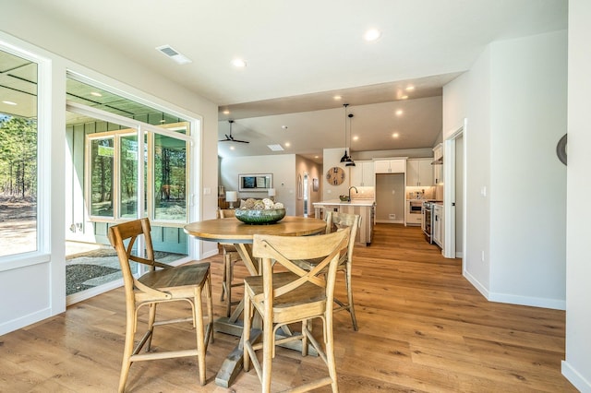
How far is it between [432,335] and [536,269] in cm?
147

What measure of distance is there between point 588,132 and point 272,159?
920 cm

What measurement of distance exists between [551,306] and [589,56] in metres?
2.27

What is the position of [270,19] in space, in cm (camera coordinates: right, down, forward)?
(-23, -161, 229)

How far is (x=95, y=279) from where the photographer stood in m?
2.93

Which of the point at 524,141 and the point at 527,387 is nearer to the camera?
the point at 527,387

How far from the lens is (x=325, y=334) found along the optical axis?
1.28m

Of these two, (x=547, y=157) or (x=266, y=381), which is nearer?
(x=266, y=381)

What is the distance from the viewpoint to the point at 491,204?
104 inches

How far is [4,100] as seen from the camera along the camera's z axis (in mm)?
2061

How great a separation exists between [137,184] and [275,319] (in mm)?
2939

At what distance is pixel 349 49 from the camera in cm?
277

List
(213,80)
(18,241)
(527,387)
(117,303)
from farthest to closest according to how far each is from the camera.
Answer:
(213,80)
(117,303)
(18,241)
(527,387)

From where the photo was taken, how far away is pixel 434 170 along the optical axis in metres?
7.40

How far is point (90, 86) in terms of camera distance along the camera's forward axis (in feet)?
8.67

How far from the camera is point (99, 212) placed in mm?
3004

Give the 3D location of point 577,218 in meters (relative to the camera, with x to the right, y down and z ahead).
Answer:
(1.65, 0.13, 1.47)

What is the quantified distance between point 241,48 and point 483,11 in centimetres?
230

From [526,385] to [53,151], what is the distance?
152 inches

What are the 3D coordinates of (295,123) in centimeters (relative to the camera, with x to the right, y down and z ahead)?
(-1, -218, 746)

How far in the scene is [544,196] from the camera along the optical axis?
8.07ft

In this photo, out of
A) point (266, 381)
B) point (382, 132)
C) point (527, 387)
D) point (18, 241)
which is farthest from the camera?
point (382, 132)

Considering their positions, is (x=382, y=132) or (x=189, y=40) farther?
(x=382, y=132)
